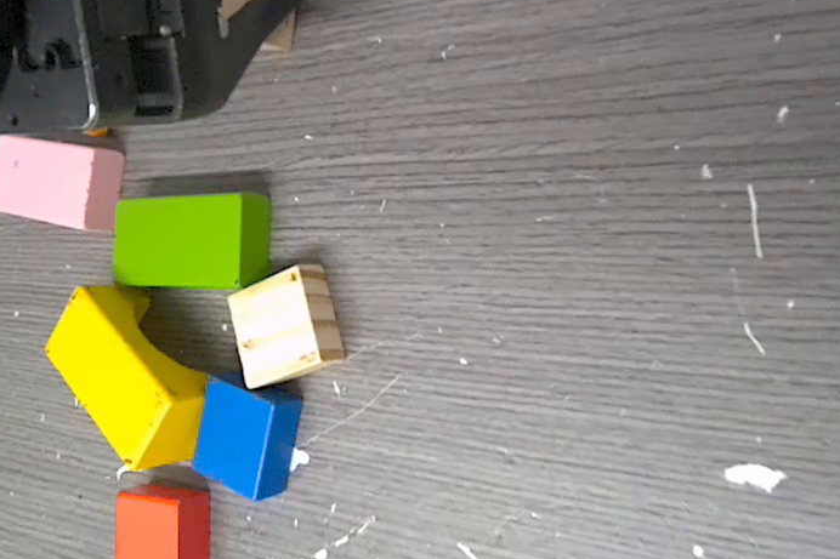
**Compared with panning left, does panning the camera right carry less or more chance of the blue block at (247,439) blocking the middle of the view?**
less

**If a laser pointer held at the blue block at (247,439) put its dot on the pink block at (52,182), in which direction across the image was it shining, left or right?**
left

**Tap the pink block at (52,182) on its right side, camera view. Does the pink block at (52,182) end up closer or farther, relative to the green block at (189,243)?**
farther

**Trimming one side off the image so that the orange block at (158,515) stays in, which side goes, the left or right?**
right

